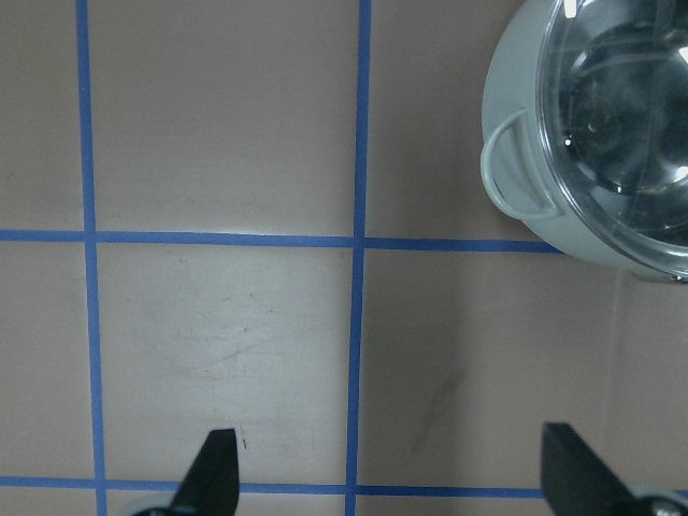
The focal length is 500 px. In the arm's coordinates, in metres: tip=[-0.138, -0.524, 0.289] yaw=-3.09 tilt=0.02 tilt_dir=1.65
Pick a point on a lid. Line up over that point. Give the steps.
Lid: at (613, 110)
Spot straight below the gripper: (360, 282)
Gap right in the image ≈ 0.196 m
Gap up in the image ≈ 0.141 m
Image right, in the arm's axes = (cos(yaw), sin(yaw)) = (cos(-3.09), sin(-3.09)) = (-0.999, -0.052)
Image up, in the arm's axes = (-sin(yaw), cos(yaw)) = (0.052, -0.999)
Move = gap right * image right + gap up * image up = 0.196 * (-0.999, -0.052) + 0.141 * (0.052, -0.999) = (-0.188, -0.151) m
New position = tip + move = (-0.138, -0.524) + (-0.188, -0.151) = (-0.326, -0.675) m
Length of the move = sqrt((-0.188)^2 + (-0.151)^2) = 0.241 m
Already lined up (within 0.02 m)? 0.241 >= 0.02, so no
